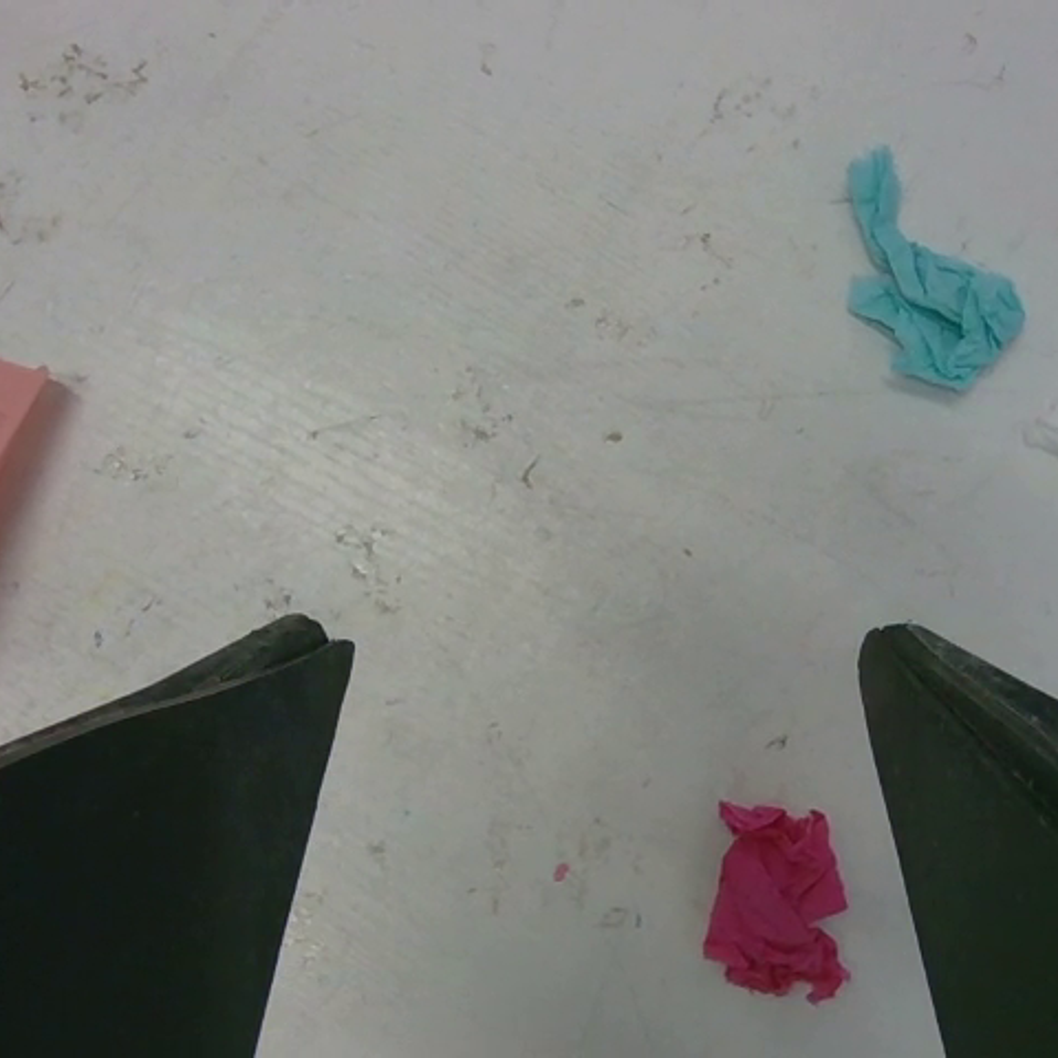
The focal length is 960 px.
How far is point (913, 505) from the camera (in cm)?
30.8
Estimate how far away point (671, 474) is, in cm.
30.0
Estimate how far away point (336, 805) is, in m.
0.27
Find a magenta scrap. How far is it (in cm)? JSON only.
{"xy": [774, 893], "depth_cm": 26.5}
